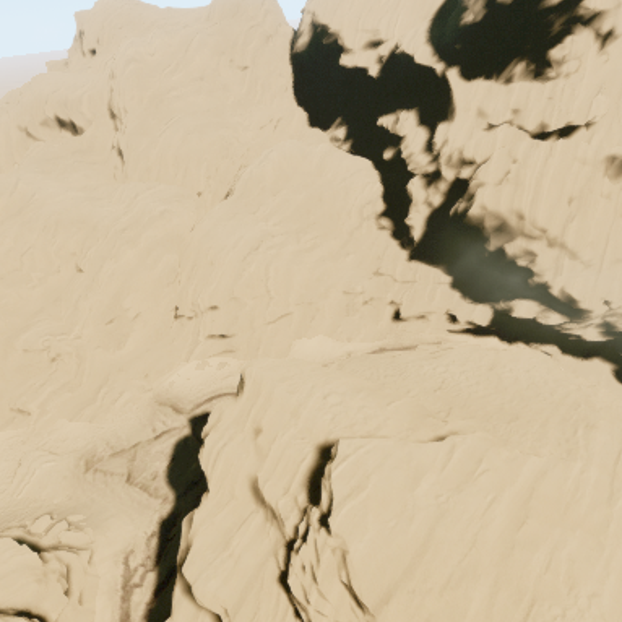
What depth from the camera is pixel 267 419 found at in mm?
24461

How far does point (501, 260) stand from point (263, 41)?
36.5 metres

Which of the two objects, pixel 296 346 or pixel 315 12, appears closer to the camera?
pixel 296 346

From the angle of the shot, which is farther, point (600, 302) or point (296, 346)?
point (296, 346)

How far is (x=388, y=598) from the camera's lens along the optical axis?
18.1 m

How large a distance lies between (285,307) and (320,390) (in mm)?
20468

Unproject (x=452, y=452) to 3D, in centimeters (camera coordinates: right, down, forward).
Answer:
(562, 561, 2157)

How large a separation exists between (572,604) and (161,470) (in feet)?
82.9

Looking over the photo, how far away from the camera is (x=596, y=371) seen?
45.1 meters

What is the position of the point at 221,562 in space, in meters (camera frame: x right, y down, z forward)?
(-3.78, 10.37, 22.07)

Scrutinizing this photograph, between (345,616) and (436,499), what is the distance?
5.17m

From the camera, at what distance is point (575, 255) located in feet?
129

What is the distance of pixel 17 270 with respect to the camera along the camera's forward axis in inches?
1624

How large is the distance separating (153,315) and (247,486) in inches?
927

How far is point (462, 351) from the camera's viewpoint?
35.2 meters

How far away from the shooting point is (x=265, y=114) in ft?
183

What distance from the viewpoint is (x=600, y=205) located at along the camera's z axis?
3789 cm

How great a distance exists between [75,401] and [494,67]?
137 feet

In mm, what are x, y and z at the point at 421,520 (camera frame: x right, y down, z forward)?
(3886, 7419, 19248)

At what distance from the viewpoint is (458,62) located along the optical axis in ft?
137

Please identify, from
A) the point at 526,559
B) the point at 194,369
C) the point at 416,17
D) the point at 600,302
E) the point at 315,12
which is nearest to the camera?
the point at 526,559

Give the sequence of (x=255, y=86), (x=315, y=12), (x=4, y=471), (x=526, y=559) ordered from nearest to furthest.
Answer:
(x=526, y=559) < (x=4, y=471) < (x=315, y=12) < (x=255, y=86)

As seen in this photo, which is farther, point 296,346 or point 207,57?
point 207,57
